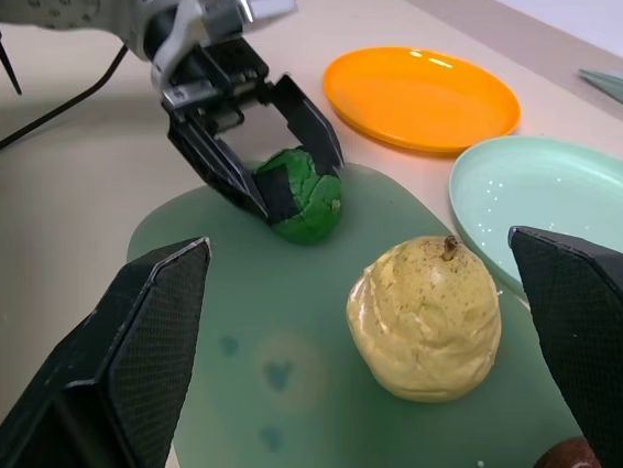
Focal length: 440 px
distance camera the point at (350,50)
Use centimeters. 54.0 centimeters
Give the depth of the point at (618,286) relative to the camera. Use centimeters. 6.6 centimeters
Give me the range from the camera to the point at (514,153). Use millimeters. 374 millimeters
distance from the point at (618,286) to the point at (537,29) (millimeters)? 772 millimeters
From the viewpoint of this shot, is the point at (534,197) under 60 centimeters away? yes
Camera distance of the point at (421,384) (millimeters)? 188 millimeters
